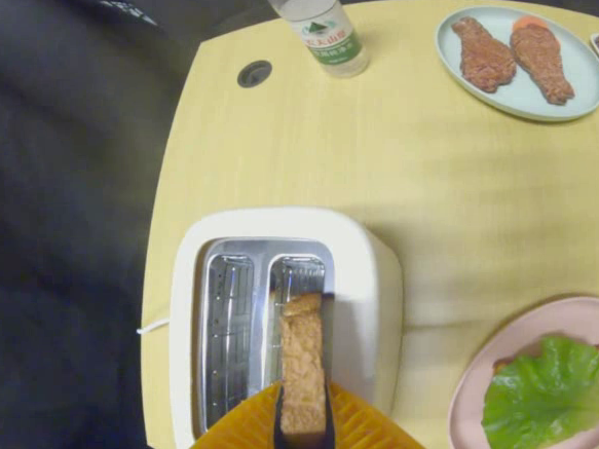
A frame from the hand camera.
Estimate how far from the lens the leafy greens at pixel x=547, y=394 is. 19.4 cm
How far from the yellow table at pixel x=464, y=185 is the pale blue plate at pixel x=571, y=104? 17.5 cm
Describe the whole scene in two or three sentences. A white two-slot toaster sits on a light yellow wooden table, and an orange gripper holds a brown, bread-like piece above one of its slots. A pale blue-green plate with two brown pieces that look like chicken drumsticks is at the top right, and a pink plate with a green lettuce leaf is at the bottom right. A clear bottle with a green and white label stands near the top edge, and dark fabric fills the left side.
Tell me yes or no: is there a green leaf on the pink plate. Yes, there is.
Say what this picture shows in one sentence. A gripper holds a piece of what looks like toast over a white two-slot toaster on a light wooden table, with plates of food and a bottle nearby.
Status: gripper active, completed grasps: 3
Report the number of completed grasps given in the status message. 3 grasps
